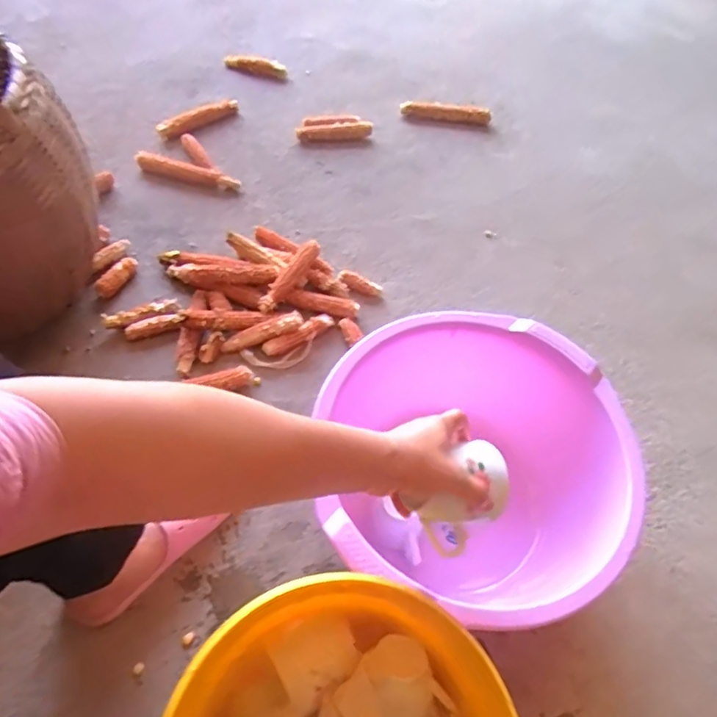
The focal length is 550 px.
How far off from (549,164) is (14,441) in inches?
46.78

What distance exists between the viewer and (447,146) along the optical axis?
1.177m

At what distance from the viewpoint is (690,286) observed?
101.1 centimetres

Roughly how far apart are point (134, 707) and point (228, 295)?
568 millimetres

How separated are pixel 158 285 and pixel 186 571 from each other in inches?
18.63

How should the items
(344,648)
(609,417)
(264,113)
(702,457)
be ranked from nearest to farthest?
(344,648), (609,417), (702,457), (264,113)

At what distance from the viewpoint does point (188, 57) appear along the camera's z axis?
127.4 cm

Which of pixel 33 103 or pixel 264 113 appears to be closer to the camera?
pixel 33 103

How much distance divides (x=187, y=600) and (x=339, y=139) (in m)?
0.911

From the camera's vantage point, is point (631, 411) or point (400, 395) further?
point (631, 411)

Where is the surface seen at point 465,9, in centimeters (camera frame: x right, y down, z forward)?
(31.1, -101.4, 160.5)

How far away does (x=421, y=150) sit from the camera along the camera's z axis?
3.848 feet

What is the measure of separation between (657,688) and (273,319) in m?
0.689

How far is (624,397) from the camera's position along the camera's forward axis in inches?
33.99

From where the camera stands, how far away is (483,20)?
1.575 m

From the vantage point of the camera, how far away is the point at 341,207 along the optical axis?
1.059m

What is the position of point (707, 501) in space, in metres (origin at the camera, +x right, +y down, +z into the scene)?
(0.494, 0.202, 0.780)

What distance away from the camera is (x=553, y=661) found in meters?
0.658

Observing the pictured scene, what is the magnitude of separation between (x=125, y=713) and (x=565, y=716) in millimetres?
491

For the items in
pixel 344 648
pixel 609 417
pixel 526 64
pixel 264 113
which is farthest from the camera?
pixel 526 64

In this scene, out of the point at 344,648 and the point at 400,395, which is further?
the point at 400,395

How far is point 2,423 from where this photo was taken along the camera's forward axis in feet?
0.736

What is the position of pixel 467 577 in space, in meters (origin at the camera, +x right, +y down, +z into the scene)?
(0.137, 0.276, 0.693)
